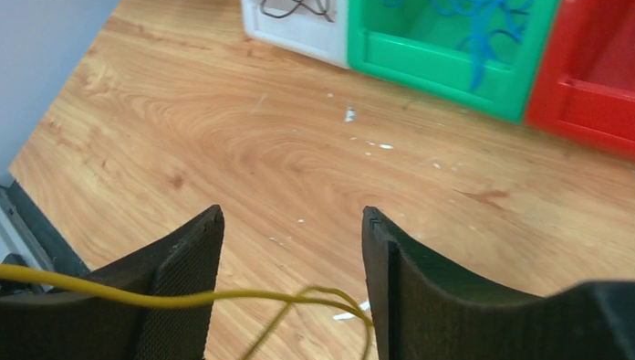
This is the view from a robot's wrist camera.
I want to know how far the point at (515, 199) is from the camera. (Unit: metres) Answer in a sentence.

It's 0.219 m away.

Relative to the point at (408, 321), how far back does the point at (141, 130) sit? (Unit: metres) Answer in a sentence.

The point at (141, 130) sits 0.340 m further back.

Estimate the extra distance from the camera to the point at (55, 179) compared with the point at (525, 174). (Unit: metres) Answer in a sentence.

That's about 0.247 m.

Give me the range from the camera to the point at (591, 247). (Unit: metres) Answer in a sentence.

The depth is 0.195 m.

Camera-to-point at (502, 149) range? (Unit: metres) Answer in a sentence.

I'd say 0.233 m.

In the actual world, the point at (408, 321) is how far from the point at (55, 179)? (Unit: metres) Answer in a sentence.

They're about 0.517 m apart.

